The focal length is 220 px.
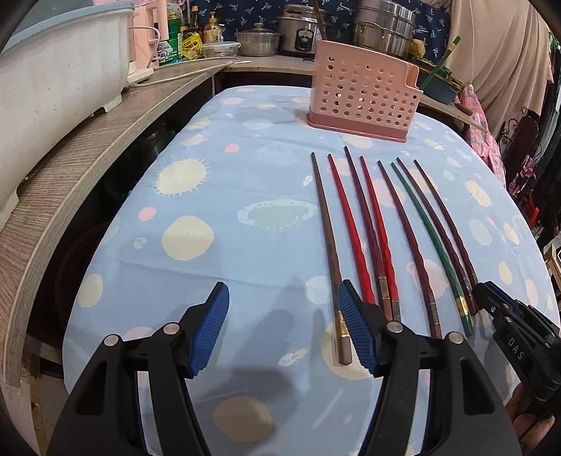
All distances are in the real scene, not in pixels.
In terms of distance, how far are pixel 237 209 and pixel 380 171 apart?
188 millimetres

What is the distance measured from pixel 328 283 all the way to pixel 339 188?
0.364 feet

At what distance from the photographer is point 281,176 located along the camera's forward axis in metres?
0.24

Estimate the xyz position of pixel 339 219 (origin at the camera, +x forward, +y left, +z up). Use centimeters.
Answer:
(20.6, -5.6, 0.8)

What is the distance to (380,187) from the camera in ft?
0.79

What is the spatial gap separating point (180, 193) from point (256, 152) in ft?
0.36

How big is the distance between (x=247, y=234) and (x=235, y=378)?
0.12 metres

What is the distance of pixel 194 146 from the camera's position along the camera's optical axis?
276 mm

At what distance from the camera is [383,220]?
0.681ft

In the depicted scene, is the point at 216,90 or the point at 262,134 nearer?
the point at 262,134

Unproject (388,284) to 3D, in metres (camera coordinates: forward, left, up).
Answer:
(0.160, -0.088, -0.046)

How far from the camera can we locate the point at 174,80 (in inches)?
13.08

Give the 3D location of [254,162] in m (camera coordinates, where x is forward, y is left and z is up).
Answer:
(0.254, 0.031, 0.077)

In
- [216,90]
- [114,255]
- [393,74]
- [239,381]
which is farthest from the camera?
[216,90]

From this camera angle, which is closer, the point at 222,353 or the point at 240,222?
the point at 222,353

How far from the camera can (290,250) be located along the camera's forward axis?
0.18 meters

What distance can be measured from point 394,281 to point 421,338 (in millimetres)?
103

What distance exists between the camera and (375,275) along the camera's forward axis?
0.555 feet

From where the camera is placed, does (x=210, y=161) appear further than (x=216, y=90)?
No

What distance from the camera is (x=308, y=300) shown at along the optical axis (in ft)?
0.51

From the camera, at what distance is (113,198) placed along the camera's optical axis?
0.45m

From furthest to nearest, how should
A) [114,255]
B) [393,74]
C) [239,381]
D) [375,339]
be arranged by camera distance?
[393,74] > [114,255] > [239,381] > [375,339]

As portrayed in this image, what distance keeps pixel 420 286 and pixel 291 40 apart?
974 mm
